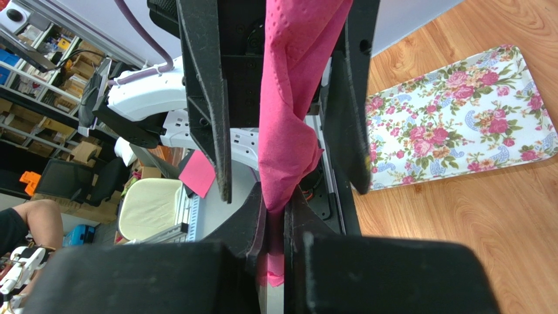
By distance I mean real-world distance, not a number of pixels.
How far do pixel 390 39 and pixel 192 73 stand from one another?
2.004 ft

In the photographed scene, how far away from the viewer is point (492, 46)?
0.482m

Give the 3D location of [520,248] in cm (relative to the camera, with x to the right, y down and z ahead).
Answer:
(31.2, 11.7, 35.4)

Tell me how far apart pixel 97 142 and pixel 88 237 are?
4.245 feet

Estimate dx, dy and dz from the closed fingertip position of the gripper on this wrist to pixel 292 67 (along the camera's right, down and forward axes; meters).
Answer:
(0.007, -0.049, -0.048)

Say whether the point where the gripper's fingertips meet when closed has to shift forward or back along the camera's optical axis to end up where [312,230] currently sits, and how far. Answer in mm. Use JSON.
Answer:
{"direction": "back", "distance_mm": 65}

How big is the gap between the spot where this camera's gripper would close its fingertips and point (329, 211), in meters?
0.431

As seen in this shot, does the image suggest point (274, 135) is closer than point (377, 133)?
Yes

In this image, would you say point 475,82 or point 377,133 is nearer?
point 475,82

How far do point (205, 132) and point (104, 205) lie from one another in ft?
12.879

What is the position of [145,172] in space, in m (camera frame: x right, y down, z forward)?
(-0.814, 0.106, 1.761)

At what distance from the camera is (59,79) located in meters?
3.740

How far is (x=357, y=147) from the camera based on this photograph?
0.144m

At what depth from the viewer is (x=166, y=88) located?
34.7 cm

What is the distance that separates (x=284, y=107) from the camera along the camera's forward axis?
100mm

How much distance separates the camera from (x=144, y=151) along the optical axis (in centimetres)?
162.8

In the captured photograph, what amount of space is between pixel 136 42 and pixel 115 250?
76.4 centimetres

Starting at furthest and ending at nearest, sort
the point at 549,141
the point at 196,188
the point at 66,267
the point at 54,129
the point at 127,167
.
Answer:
the point at 54,129 → the point at 127,167 → the point at 196,188 → the point at 549,141 → the point at 66,267

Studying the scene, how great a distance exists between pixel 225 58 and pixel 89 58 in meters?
4.872

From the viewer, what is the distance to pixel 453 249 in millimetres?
33

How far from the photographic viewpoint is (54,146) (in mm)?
4262

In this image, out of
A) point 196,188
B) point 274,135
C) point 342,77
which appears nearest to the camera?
point 274,135

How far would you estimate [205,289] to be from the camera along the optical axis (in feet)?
0.106

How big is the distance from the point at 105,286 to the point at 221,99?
11.4 centimetres

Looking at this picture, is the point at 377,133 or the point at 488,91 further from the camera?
the point at 377,133

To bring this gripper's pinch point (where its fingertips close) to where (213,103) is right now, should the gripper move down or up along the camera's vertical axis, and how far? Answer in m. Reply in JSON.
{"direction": "up", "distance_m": 0.042}

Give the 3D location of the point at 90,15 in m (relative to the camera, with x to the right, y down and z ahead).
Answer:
(-0.408, -0.311, 0.614)
